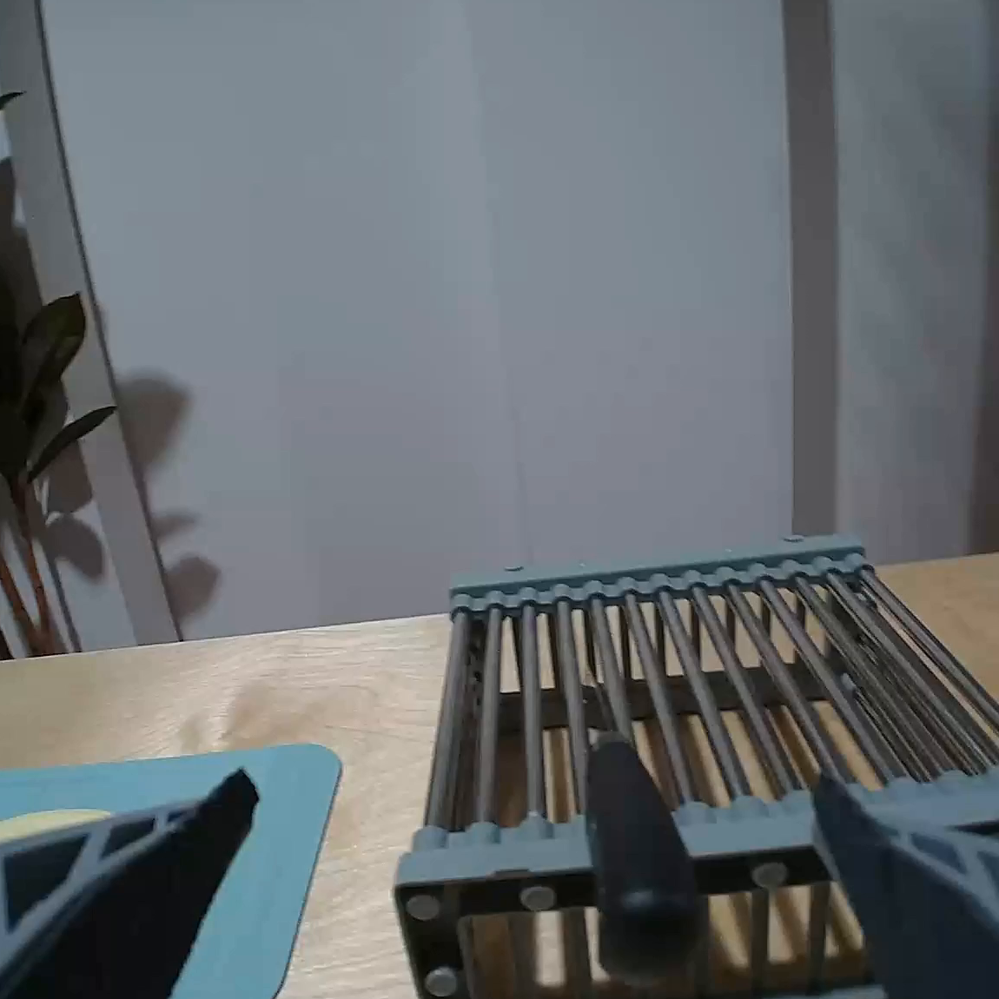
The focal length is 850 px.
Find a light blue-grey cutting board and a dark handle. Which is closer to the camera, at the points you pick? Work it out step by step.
Light blue-grey cutting board: at (243, 947), depth ≈ 33.3 cm
Dark handle: at (645, 875), depth ≈ 17.1 cm
Comparison: 17.1 < 33.3
Closer to the camera: dark handle
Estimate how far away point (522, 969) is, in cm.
29.6
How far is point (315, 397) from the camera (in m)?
1.676
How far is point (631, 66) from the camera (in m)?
1.302
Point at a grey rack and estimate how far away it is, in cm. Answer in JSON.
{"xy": [807, 648], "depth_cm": 34.5}
